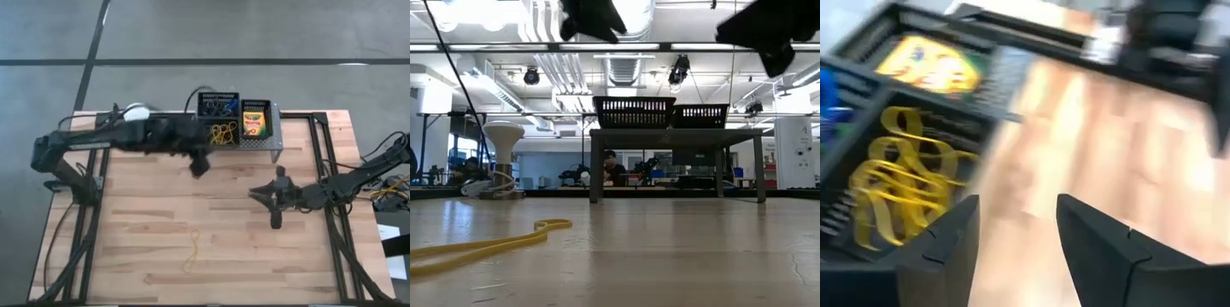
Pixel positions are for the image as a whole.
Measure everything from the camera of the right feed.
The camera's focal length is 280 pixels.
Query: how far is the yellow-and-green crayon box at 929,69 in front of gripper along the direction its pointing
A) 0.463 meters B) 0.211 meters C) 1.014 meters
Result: B
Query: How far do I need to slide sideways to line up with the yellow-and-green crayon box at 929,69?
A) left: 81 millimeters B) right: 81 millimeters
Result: A
